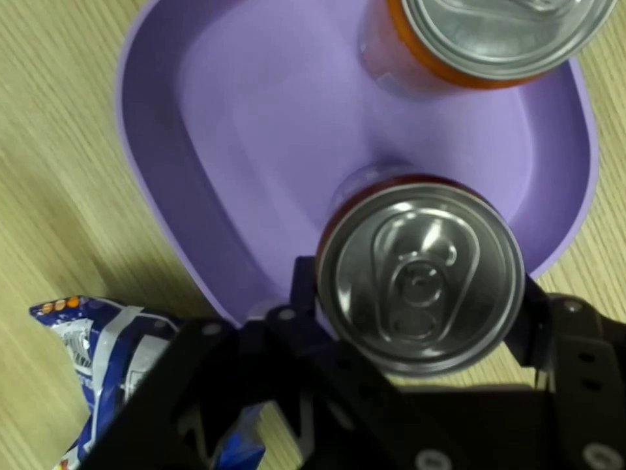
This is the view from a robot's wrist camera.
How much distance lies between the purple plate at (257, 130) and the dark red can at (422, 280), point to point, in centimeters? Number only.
13.1
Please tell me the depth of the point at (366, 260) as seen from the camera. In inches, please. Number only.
5.2
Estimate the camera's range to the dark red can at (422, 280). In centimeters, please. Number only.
13.3
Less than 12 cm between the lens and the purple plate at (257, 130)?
No
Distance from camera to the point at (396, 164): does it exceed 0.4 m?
No
